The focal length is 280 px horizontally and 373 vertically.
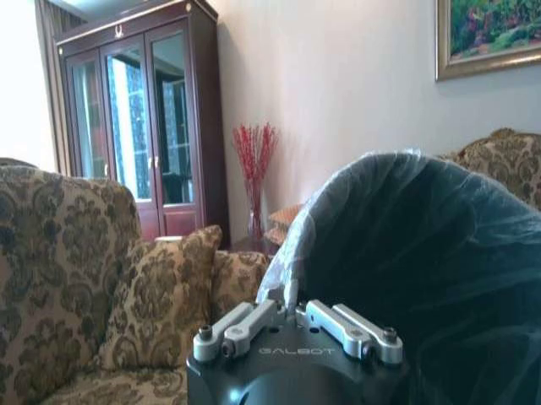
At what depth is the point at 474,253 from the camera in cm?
22.5

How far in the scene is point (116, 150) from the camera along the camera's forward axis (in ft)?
8.39

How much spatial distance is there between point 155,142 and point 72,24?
1606mm

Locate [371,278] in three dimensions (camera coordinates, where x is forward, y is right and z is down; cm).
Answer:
(24.6, 8.8, 5.0)

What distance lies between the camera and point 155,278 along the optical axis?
1.02 meters

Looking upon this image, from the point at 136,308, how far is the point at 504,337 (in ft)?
3.46

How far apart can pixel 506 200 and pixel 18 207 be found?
119.6cm

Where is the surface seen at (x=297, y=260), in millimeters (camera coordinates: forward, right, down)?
(190, 17, 29)

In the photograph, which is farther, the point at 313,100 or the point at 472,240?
the point at 313,100

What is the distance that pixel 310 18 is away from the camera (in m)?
2.30

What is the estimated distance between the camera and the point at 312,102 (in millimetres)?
2343

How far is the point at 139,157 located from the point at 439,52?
2518 mm

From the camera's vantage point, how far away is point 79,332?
0.95m

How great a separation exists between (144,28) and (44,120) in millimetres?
1287

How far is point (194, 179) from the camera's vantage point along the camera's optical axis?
2.27 m

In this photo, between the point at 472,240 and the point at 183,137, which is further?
the point at 183,137

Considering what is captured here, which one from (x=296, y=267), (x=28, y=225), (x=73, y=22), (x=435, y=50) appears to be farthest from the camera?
(x=73, y=22)

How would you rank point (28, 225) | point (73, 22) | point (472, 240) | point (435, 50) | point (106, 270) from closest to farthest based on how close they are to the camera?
1. point (472, 240)
2. point (28, 225)
3. point (106, 270)
4. point (435, 50)
5. point (73, 22)

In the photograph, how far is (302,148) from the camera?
239.7 cm

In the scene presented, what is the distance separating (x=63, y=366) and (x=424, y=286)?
109.9cm

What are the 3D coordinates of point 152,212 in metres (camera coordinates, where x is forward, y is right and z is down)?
(2.421, -1.063, 0.054)

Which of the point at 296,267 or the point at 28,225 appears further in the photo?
the point at 28,225

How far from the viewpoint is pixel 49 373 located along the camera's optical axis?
33.65 inches
